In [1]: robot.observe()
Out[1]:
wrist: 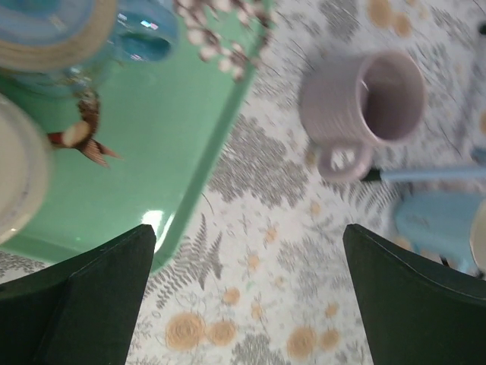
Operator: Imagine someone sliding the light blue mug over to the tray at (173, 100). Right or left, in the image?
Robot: left
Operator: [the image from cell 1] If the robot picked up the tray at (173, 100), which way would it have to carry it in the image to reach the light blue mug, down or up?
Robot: down
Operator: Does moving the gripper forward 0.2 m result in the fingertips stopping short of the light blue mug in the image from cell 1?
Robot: No
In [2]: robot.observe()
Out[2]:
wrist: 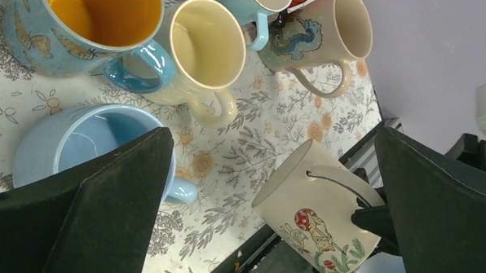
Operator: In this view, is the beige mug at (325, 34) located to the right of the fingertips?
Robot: Yes
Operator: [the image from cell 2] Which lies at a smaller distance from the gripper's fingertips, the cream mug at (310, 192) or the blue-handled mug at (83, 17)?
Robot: cream mug
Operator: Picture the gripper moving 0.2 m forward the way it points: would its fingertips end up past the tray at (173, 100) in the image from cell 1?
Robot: Yes
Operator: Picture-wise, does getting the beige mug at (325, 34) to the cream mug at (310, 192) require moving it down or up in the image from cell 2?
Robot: down
